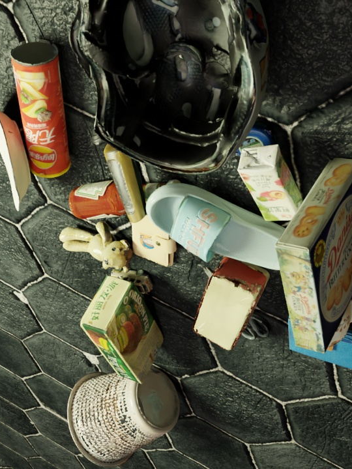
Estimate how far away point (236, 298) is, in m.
0.981
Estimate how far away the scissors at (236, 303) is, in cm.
108.5
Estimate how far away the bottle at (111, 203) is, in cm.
98.8
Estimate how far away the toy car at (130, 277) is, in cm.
116.8
